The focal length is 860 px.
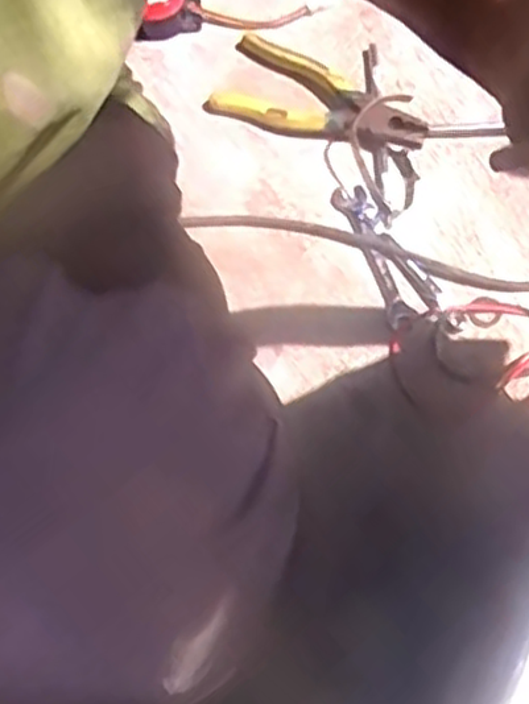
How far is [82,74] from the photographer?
30.3 centimetres

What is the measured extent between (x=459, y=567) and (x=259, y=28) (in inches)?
21.06

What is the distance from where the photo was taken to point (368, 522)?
2.202ft

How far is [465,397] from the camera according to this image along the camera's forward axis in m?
0.71

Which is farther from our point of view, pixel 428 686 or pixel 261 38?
pixel 261 38

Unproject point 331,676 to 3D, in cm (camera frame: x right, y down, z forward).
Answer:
(5.2, 25.0, 64.5)

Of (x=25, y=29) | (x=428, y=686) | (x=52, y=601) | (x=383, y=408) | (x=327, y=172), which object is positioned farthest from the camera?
(x=327, y=172)

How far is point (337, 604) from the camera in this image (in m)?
0.66

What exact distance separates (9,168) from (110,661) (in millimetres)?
167

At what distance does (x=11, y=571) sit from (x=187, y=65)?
0.69 m

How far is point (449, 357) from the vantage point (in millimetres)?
728

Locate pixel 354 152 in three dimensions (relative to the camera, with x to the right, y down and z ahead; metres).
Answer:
(0.081, -0.179, 0.775)

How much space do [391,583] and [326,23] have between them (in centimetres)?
53.4

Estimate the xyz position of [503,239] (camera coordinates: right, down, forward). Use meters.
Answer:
(0.214, -0.101, 0.760)

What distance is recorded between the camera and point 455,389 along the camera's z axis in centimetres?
71.5

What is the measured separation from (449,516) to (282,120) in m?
0.39

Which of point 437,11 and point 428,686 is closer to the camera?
point 437,11

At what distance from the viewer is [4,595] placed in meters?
0.24

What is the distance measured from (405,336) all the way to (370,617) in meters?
0.24

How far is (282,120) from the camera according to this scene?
2.604 feet

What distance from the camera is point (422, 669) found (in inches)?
24.49

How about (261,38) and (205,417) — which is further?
(261,38)

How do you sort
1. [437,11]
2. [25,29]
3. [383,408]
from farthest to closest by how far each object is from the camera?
1. [383,408]
2. [437,11]
3. [25,29]
